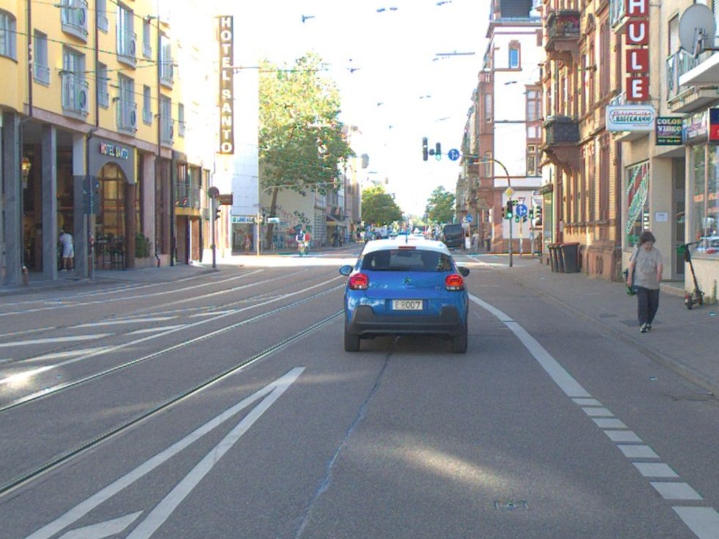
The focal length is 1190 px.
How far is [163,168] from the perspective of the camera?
5695 centimetres

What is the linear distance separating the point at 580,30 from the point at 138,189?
24304 millimetres

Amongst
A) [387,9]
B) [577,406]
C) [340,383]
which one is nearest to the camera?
[577,406]

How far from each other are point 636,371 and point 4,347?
8.62 metres

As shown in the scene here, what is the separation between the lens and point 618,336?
18.7m

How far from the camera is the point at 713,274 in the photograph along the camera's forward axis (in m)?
23.3

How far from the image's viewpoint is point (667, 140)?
25.4 metres

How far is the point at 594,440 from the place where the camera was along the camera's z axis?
9197 millimetres

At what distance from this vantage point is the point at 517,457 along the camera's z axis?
8420mm

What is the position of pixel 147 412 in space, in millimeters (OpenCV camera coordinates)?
(-1857, 1204, 10696)

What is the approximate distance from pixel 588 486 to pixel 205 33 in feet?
198

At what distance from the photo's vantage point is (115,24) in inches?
1856

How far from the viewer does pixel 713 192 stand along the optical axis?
77.0ft

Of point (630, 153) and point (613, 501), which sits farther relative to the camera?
point (630, 153)

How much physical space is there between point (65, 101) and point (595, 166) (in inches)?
703

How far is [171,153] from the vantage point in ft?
187

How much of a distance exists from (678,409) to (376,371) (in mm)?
3973

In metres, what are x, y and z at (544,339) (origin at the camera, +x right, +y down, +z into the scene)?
(2.80, 1.01, 17.86)

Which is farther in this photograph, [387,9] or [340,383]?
[387,9]

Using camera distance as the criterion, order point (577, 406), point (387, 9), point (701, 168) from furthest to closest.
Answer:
point (701, 168) → point (387, 9) → point (577, 406)

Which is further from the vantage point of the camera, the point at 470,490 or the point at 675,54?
the point at 675,54

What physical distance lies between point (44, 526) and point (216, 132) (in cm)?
6256

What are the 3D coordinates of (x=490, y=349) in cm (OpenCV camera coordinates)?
(180, 105, 1631)
